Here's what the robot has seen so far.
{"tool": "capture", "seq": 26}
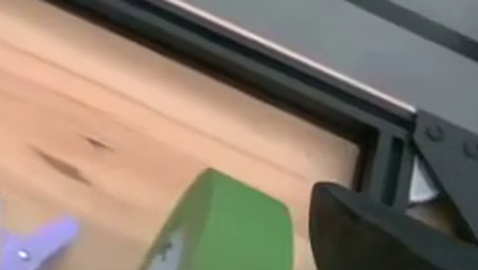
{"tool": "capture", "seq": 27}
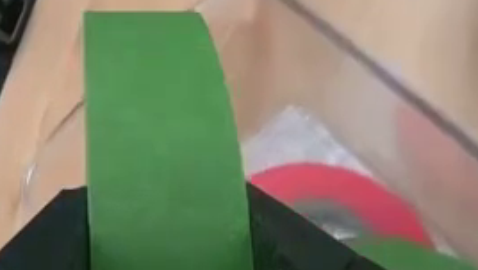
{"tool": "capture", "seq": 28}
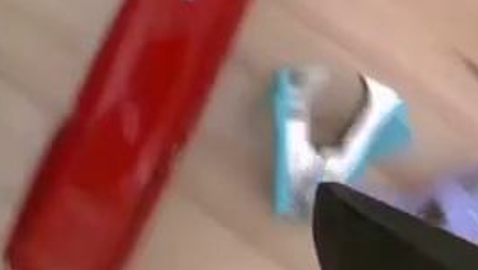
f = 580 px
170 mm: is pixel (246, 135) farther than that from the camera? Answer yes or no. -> yes
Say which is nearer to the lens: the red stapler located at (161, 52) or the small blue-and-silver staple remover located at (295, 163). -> the red stapler
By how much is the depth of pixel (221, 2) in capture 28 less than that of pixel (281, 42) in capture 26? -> 1311 mm
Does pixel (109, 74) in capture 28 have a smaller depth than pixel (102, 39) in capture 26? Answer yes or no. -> yes
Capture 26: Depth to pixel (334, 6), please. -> 1596 mm
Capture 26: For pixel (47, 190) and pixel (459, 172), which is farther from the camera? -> pixel (459, 172)
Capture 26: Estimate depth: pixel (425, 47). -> 1633 mm
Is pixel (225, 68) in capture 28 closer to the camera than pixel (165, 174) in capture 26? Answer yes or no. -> yes
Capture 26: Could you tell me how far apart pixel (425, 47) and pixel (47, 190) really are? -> 1505 mm
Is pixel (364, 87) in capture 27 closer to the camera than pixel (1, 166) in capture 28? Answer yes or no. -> no
